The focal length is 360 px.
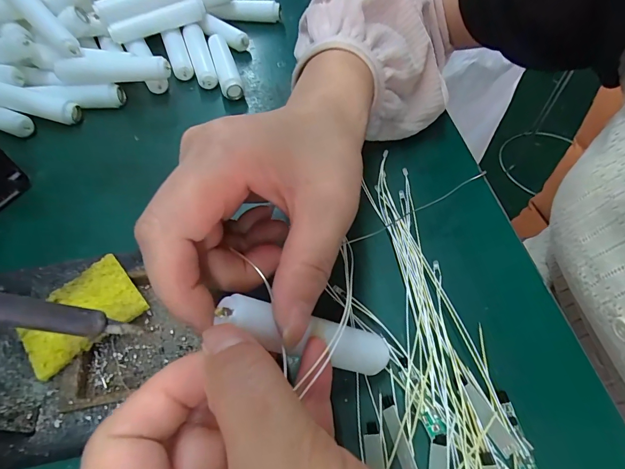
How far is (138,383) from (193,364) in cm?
8.6

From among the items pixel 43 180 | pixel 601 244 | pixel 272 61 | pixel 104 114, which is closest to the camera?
pixel 601 244

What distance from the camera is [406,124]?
25.9 cm

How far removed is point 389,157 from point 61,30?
0.28 m

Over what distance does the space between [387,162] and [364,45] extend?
0.08 metres

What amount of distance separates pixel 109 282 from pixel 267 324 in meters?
0.11

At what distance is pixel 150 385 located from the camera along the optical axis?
0.366 feet

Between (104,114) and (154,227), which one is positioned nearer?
(154,227)

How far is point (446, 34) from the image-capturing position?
0.942ft

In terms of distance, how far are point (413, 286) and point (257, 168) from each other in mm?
122

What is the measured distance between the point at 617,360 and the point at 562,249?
7.4 centimetres

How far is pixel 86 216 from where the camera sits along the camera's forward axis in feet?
0.82

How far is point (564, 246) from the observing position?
0.808 ft

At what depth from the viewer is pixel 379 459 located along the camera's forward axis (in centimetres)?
15.8

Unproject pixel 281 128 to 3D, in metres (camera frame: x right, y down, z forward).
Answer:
(-0.013, -0.043, 0.146)

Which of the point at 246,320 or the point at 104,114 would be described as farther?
the point at 104,114

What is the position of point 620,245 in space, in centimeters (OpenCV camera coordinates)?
(17.7, 0.7, 20.6)

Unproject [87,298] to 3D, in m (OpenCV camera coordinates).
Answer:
(-0.118, 0.034, 0.189)

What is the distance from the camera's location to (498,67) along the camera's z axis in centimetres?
40.4

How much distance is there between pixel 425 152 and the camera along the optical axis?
0.890 feet

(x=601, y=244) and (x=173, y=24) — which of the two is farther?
(x=173, y=24)

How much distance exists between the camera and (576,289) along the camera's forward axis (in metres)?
0.24

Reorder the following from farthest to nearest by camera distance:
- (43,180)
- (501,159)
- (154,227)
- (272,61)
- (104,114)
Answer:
(501,159) > (272,61) > (104,114) > (43,180) > (154,227)
